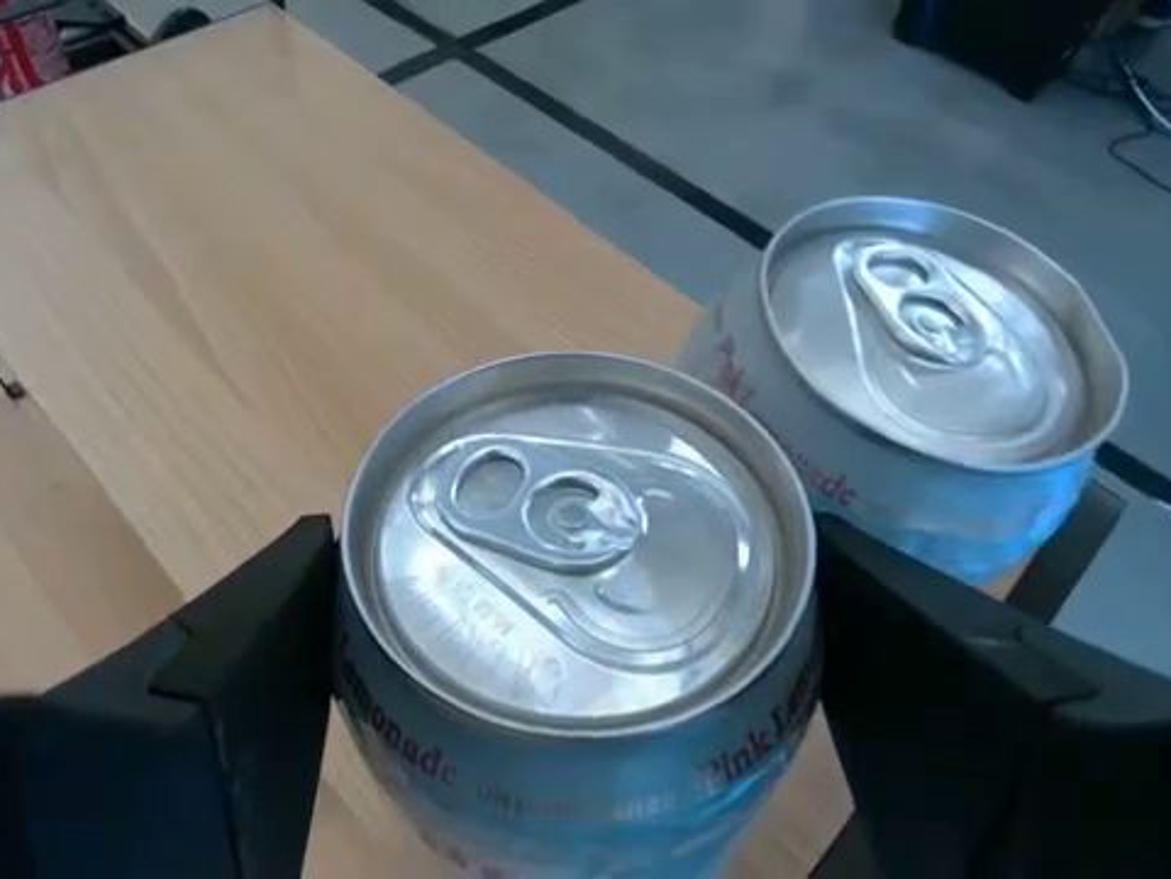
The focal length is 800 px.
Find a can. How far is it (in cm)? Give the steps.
Location: (579, 660)
Endpoints: (340, 616), (813, 616)
Size in pixels = 813 − 340 = 473 px
True size ≈ 5.2 cm
Depth = focal length × true size / size in pixels = 800 × 5.2 / 473 = 8.8 cm
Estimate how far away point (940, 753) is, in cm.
7.8
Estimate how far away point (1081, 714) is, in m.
0.062
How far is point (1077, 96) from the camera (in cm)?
218.3
